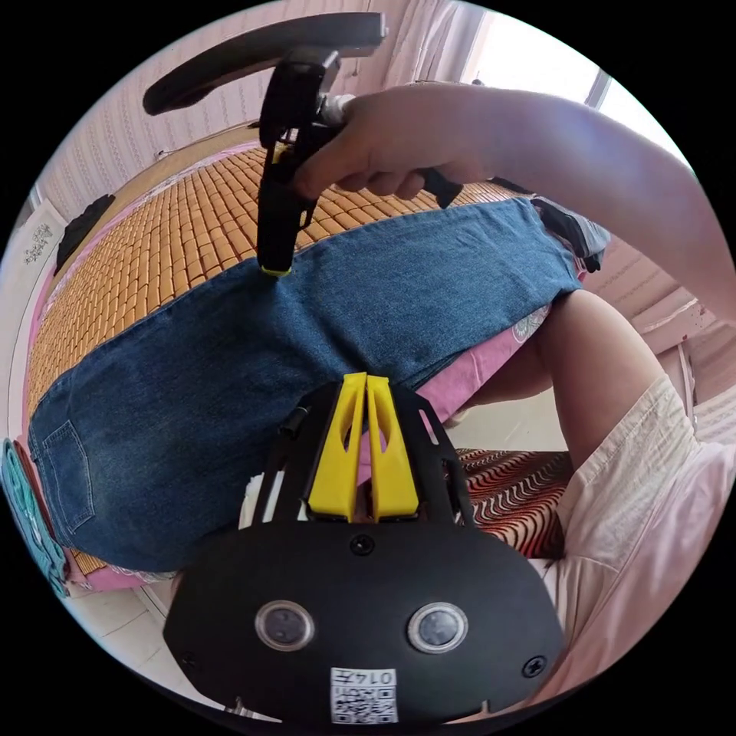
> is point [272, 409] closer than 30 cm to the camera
Yes
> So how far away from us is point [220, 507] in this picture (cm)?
15.5 cm.
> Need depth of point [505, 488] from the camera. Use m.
Estimated at 0.301 m.
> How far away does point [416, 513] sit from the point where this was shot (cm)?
Depth: 6.0 cm.
